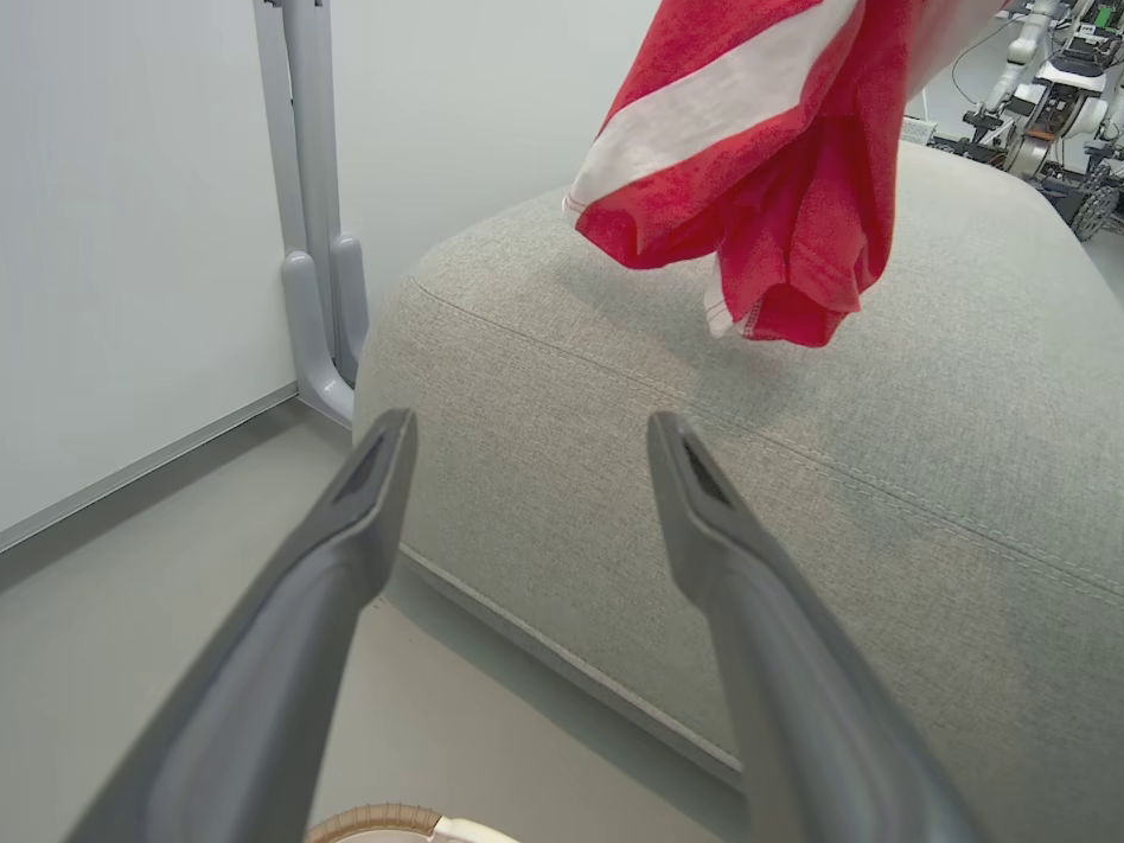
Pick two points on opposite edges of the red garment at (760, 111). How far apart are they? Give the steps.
True span ≈ 13.4 cm
Edges: (639, 55), (895, 175)
Apparent span = √((895 - 639)² + (175 - 55)²) = 283 px
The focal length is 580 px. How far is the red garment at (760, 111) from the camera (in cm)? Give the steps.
Depth = focal length × true span / apparent span = 580 × 13.4 / 283 = 27.5 cm
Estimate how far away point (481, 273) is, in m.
0.400
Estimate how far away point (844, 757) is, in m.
0.061
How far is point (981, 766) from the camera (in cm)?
27.8
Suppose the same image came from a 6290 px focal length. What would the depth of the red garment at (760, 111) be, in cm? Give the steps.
Depth = focal length × true span / apparent span = 6290 × 13.4 / 283 = 297.8 cm
